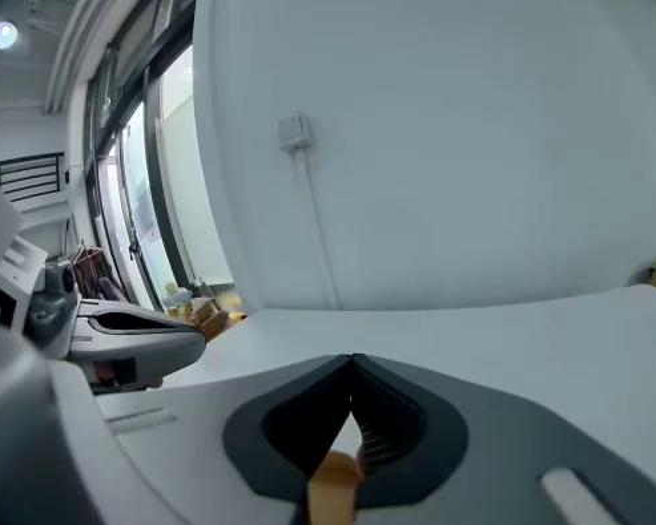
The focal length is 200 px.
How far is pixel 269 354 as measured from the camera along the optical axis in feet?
1.436

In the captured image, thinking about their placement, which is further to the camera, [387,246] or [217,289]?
[217,289]

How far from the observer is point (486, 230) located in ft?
1.257

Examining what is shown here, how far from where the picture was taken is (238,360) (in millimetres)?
437

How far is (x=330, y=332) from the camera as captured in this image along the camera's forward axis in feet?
1.516

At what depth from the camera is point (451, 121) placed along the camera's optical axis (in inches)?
13.57

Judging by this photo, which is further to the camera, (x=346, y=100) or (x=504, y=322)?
(x=346, y=100)

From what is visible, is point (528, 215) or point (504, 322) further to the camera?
point (528, 215)

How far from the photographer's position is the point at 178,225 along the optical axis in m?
1.306

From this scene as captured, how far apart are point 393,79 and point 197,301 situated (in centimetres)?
98.2

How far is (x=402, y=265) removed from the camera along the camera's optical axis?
48.9 cm

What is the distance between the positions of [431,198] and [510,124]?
0.886ft

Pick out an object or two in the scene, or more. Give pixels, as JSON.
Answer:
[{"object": "container", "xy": [326, 512]}]

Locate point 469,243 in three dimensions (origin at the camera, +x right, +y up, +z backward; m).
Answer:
(0.335, 0.044, -0.408)

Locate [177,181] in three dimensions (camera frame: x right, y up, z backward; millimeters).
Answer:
(-1011, 525, -1146)

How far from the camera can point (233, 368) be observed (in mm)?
409

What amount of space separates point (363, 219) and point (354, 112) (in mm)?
272

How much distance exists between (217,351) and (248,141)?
601mm
